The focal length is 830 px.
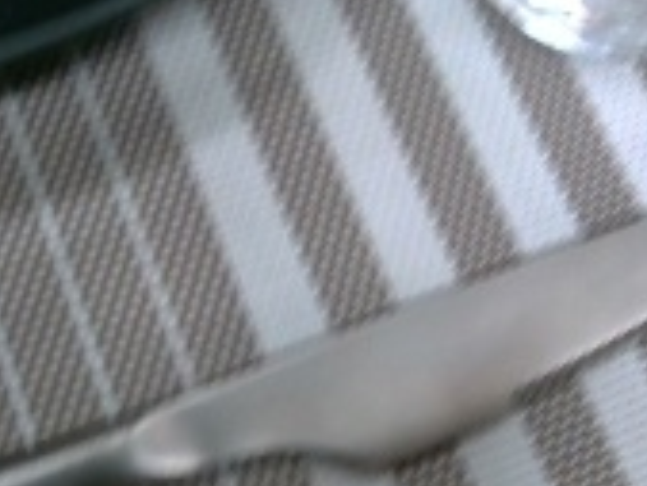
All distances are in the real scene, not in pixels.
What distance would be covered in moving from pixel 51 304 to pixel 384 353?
0.052 metres

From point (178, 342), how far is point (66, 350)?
17mm

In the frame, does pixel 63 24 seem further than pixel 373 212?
No

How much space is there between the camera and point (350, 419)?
12.3 cm

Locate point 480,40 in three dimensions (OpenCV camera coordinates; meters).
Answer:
(0.027, -0.035, 0.148)

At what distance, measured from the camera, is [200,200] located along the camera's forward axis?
0.136m

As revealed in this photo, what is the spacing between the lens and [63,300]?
129mm

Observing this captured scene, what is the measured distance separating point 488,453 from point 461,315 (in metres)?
0.022

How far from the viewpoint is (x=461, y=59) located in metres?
0.147

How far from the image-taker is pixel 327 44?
5.73 inches

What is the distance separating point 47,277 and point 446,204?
6.5cm

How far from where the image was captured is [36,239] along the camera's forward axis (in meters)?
0.132

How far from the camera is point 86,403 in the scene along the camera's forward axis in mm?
125

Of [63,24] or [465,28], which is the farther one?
[465,28]

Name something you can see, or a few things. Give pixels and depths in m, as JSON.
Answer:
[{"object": "table knife", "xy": [411, 361], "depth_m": 0.126}]

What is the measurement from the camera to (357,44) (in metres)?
0.146

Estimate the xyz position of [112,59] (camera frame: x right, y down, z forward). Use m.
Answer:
(-0.036, -0.031, 0.142)

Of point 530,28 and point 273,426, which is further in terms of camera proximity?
point 530,28
